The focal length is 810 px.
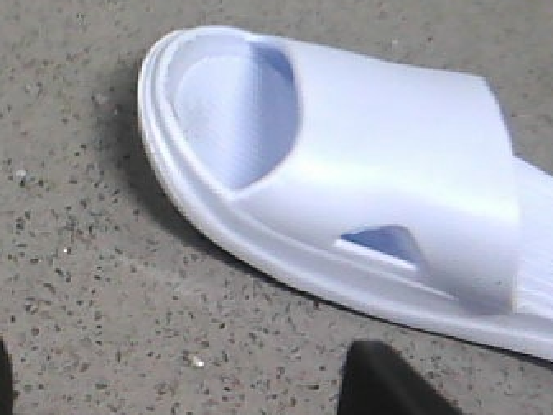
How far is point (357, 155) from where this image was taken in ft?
0.851

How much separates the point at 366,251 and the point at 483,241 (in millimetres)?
36

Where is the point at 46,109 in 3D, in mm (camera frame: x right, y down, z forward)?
(-74, -32, 256)

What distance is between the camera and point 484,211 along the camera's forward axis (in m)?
0.268

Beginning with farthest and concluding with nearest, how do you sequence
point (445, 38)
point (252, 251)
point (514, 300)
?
point (445, 38), point (514, 300), point (252, 251)

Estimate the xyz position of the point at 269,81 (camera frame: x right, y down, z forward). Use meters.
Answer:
(-0.003, -0.045, 0.290)

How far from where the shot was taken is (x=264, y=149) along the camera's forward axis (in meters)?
0.265

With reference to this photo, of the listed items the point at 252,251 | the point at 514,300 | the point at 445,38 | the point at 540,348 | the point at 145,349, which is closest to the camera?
the point at 145,349

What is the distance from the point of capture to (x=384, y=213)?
258 mm

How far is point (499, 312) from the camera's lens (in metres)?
0.292

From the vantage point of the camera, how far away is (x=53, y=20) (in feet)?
0.912

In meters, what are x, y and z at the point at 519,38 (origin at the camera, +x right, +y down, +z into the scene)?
(0.136, -0.096, 0.477)

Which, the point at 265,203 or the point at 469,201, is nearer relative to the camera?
the point at 265,203

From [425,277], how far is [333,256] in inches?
1.30

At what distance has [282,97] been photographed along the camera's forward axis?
0.926 feet

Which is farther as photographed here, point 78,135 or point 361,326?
point 361,326

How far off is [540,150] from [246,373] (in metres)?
0.236

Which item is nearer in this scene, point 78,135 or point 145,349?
point 145,349

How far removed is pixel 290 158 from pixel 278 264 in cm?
3.6

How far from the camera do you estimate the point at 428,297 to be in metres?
0.282

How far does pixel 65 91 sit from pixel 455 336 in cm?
16.4

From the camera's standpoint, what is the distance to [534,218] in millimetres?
337

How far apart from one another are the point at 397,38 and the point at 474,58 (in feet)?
0.179
